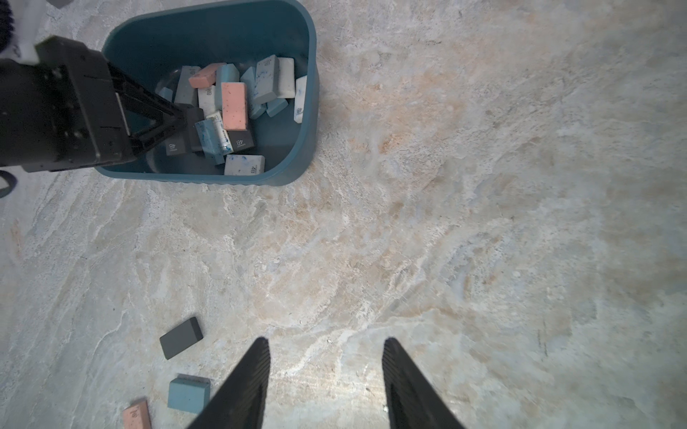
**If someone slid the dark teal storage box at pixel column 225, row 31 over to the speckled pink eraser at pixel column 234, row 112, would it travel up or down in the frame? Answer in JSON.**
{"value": "down"}

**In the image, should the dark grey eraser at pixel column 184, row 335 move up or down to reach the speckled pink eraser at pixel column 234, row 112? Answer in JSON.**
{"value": "up"}

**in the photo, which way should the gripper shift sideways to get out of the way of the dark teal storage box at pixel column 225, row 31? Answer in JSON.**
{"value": "right"}

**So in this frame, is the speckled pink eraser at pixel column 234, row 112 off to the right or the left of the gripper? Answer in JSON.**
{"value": "left"}

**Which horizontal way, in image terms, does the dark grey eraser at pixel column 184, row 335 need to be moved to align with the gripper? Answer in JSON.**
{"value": "right"}

